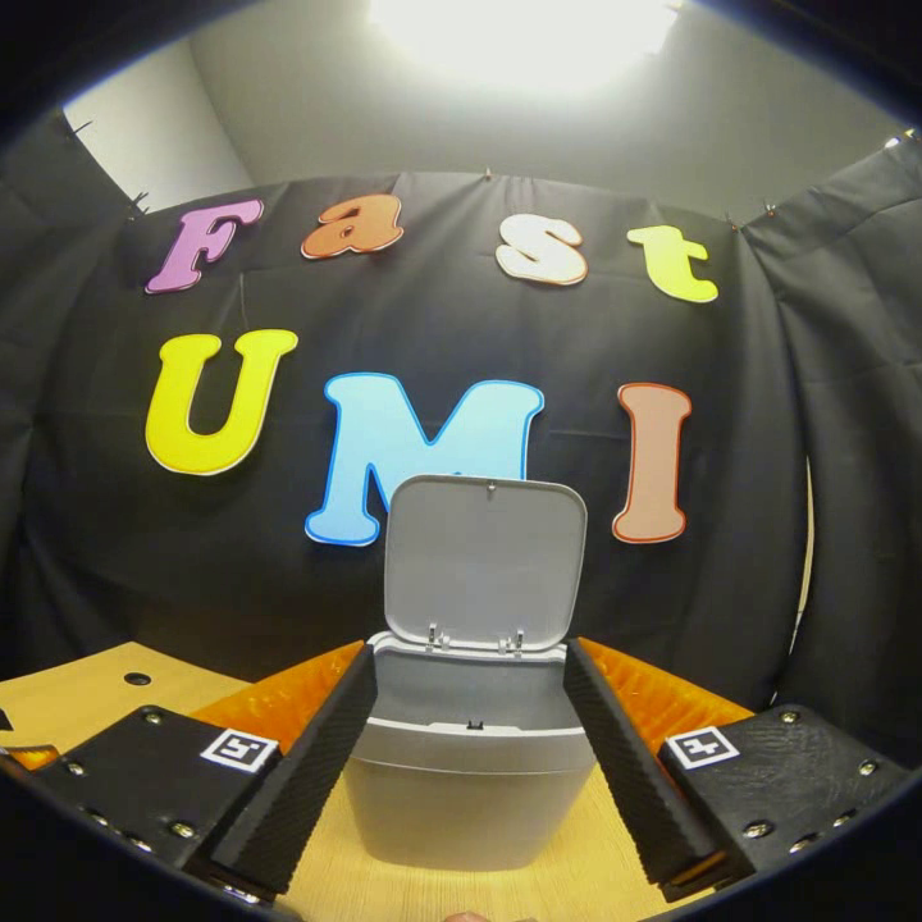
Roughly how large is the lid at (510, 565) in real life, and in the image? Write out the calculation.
True span ≈ 20.0 cm
Opposite edges: (386, 557), (580, 570)
Apparent span = √((580 − 386)² + (570 − 557)²) = 194 px
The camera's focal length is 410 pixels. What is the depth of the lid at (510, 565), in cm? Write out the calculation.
Depth = focal length × true span ÷ apparent span = 410 × 20.0 ÷ 194 = 42.3 cm
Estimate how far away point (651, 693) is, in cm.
10.3
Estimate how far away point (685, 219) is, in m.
0.768
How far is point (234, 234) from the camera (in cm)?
68.6
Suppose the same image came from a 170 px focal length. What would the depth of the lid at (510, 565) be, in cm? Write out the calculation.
Depth = focal length × true span ÷ apparent span = 170 × 20.0 ÷ 194 = 17.5 cm
